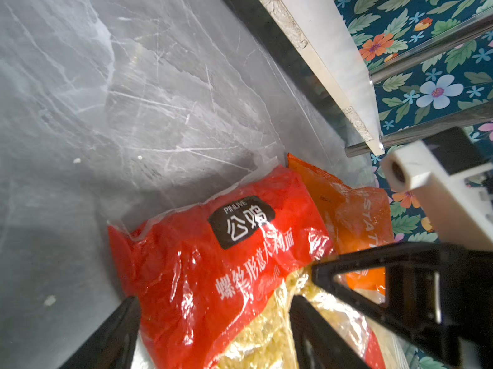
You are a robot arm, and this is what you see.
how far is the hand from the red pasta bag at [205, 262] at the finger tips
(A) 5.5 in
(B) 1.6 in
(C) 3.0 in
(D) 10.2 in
B
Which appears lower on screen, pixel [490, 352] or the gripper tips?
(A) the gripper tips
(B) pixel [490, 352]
B
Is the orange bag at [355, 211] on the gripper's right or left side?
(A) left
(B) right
B
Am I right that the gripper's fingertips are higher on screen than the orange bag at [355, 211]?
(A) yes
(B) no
B
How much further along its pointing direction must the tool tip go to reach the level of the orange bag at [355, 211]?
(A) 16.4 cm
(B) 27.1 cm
A
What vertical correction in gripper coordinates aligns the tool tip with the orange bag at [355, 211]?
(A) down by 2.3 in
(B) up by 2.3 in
A
